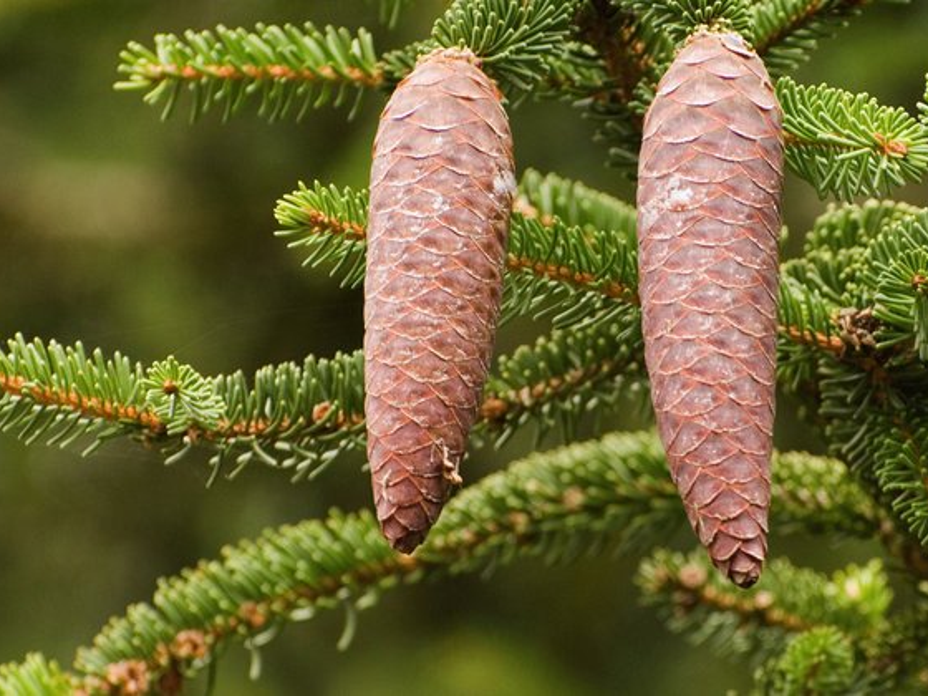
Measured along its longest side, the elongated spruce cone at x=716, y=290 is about 12.3 cm.
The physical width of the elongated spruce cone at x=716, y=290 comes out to 3.0 cm.
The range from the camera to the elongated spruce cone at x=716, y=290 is 55.1 cm.
